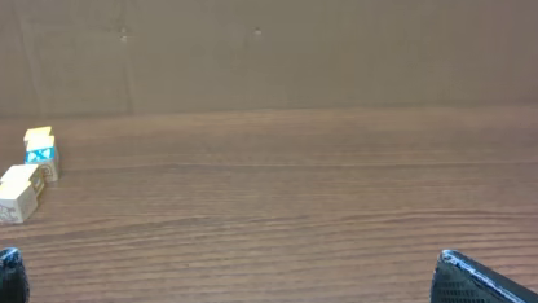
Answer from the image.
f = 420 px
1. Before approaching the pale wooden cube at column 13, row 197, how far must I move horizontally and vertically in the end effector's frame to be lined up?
Left 208 mm and down 166 mm.
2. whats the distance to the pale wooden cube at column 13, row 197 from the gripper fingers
Approximately 374 mm.
